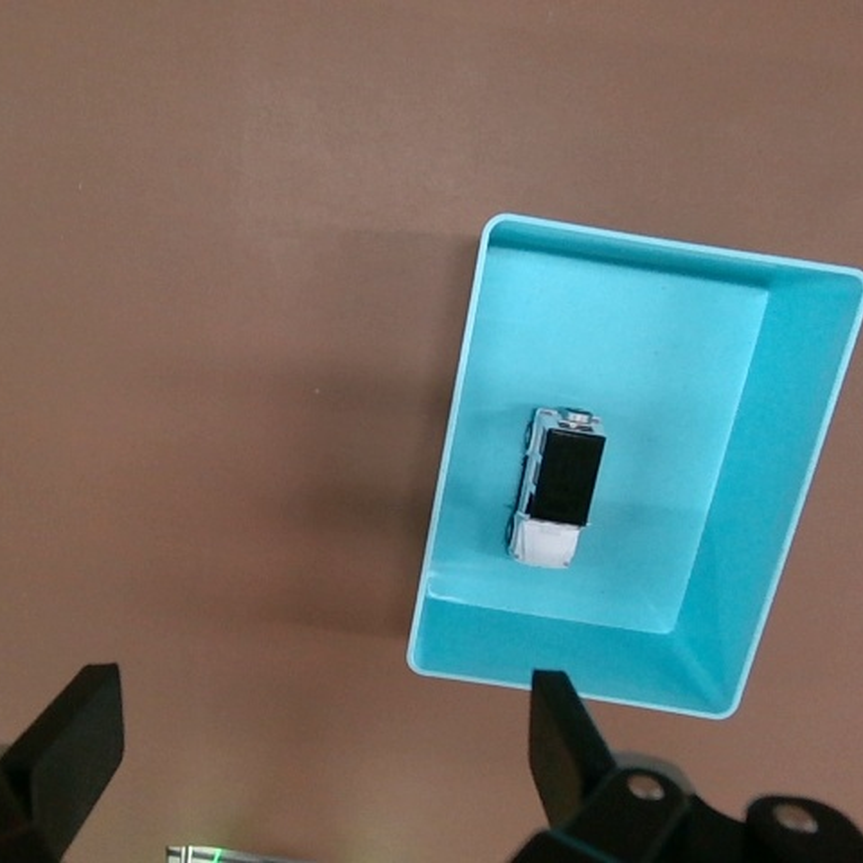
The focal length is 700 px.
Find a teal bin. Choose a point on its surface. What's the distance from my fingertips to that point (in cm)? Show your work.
Where the fingertips would meet: pixel (332, 687), depth: about 16.4 cm
Teal bin: pixel (707, 355), depth: about 53.1 cm
Ahead = object depth - fingertip depth = 53.1 - 16.4 = 36.7 cm
Right of the fingertips: about 26.3 cm
Down from the fingertips: about -12.1 cm
Distance = sqrt(ahead^2 + right^2 + down^2) = sqrt(36.7^2 + 26.3^2 + (-12.1)^2) = 46.7 cm
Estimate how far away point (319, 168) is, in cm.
51.3
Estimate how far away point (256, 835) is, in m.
0.656
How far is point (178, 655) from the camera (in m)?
0.613
